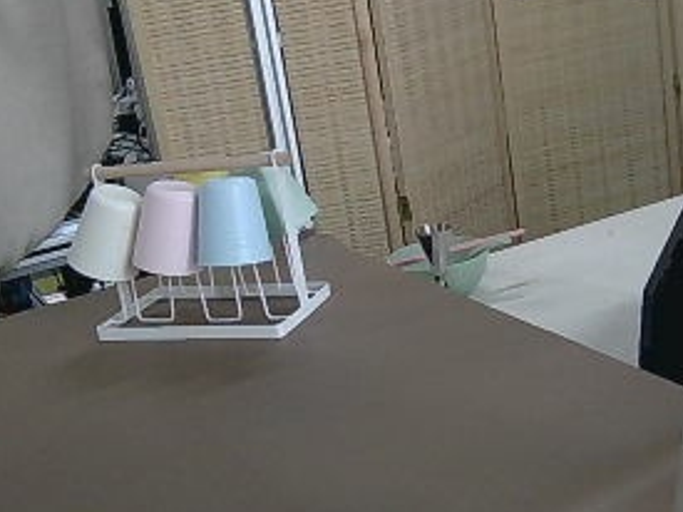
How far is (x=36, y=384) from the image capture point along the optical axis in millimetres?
1157

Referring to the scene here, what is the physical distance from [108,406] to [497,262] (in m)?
0.711

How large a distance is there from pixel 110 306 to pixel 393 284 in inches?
13.86

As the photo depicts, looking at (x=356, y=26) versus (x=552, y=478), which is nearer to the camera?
(x=552, y=478)

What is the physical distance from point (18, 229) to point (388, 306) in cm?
96.1

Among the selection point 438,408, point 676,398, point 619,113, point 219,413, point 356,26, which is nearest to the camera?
point 676,398

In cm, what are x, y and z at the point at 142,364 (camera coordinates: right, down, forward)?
(-20.1, 11.0, 115.9)

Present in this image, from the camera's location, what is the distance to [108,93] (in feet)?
6.738

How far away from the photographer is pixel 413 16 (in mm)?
2040

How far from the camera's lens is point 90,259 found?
1.197 meters

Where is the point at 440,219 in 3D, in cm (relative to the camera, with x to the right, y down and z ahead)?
(18.5, -6.6, 213.8)

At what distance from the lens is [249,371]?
3.557 feet

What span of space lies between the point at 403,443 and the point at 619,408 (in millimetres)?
167

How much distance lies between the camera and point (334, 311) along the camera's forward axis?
1.212 metres

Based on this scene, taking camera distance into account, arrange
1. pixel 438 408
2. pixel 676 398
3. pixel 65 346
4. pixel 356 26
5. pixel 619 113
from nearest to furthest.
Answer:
pixel 676 398 < pixel 438 408 < pixel 65 346 < pixel 356 26 < pixel 619 113

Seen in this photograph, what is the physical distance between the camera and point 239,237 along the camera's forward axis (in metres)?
1.144

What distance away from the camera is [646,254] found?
1529 mm

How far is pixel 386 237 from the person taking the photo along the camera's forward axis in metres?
2.027

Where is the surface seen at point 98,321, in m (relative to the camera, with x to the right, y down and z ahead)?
(-0.282, 0.077, 1.329)

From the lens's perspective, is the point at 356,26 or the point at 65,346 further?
the point at 356,26

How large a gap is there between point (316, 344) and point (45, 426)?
0.269m

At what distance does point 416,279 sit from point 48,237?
944 mm

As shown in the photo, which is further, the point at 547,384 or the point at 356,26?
the point at 356,26
